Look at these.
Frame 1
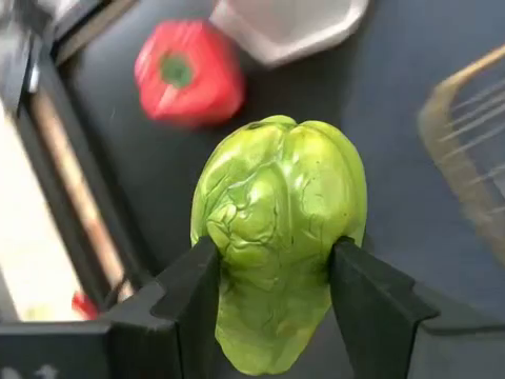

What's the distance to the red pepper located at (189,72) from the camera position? 247 mm.
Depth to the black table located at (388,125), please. 274 mm.
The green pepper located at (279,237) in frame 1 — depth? 95 mm.
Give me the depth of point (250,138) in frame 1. 107 mm.
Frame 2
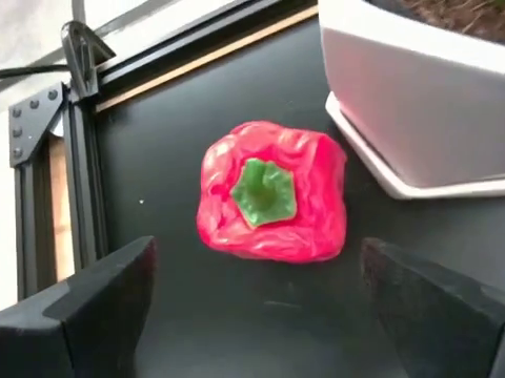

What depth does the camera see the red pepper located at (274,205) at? 145 mm.
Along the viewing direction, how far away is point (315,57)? 240 mm.
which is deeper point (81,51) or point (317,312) Point (81,51).
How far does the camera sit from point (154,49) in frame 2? 265 mm.
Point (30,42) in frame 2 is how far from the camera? 1644 mm.
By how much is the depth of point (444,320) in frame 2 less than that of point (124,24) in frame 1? 274 mm.
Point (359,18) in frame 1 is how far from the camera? 266 mm.
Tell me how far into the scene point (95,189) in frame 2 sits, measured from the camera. 248 mm.
